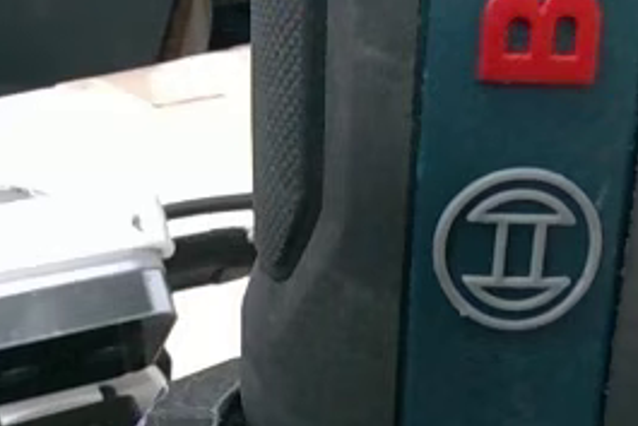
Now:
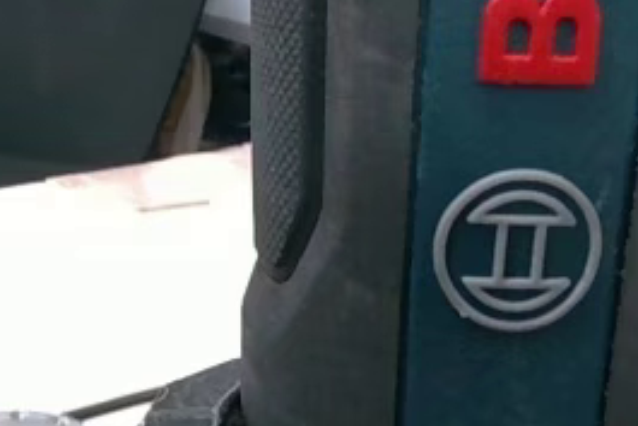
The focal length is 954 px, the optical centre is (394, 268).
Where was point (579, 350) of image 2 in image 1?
on the gripper
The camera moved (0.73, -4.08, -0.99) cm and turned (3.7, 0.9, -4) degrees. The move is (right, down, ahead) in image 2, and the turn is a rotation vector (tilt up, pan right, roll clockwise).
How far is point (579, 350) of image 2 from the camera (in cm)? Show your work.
Match in image 1: it moves with the camera, so can't triangulate
Estimated depth ≈ 6.8 cm
